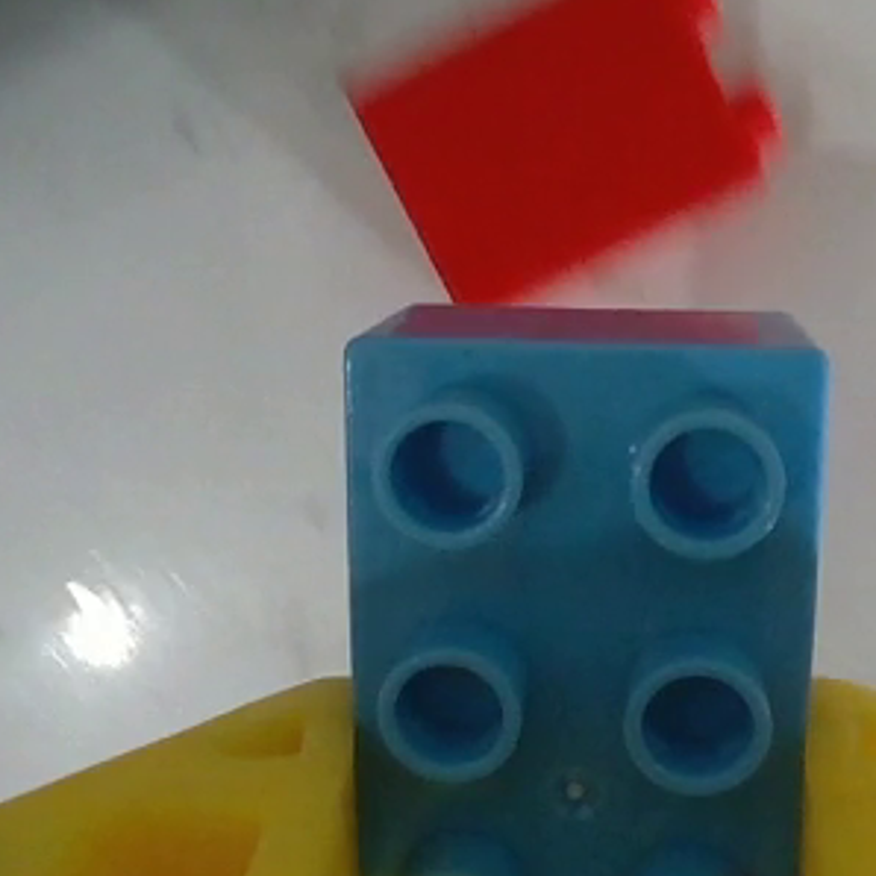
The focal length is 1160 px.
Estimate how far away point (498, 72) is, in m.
0.129
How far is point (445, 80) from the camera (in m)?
0.130
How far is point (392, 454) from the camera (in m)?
0.077
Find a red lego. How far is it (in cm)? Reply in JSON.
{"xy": [565, 133], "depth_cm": 12.9}
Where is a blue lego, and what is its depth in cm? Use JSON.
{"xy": [586, 662], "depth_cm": 8.0}
